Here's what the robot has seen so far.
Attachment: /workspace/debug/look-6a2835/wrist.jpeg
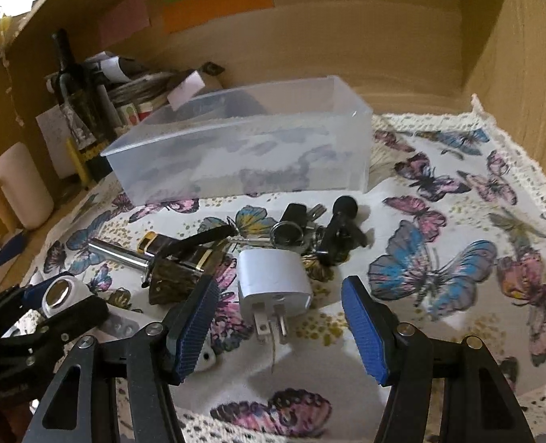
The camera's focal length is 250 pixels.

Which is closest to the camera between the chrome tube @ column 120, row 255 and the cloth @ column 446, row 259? The cloth.
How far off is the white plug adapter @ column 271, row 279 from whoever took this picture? 11.5 centimetres.
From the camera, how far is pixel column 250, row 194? 23.0 centimetres.
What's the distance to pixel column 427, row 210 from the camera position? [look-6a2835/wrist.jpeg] 17.6 centimetres.
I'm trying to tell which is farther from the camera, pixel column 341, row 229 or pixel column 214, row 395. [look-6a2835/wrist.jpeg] Pixel column 341, row 229.
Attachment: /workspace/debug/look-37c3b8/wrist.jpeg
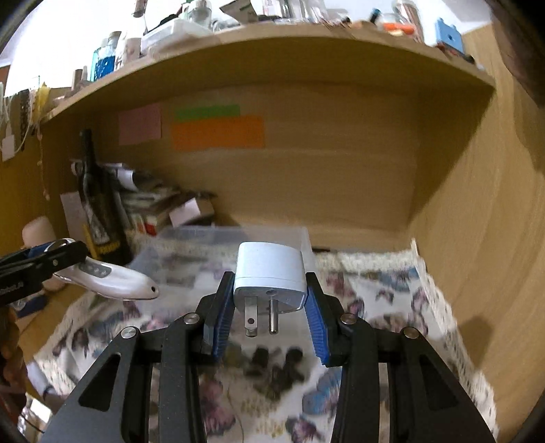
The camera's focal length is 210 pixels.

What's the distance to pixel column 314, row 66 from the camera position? 22.6 centimetres.
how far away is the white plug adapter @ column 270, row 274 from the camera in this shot 10.2 centimetres.
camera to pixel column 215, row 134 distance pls 39.1 centimetres.
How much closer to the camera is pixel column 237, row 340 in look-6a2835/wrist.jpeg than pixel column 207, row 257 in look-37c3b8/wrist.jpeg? 26.4 centimetres.
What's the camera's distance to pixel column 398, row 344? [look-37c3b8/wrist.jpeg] 6.0 centimetres.
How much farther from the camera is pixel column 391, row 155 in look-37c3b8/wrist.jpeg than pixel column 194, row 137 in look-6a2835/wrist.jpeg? 16.4 centimetres.
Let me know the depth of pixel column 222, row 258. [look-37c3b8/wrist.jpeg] 39.2 centimetres.
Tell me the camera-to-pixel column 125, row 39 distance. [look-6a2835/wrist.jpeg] 33.2 centimetres.
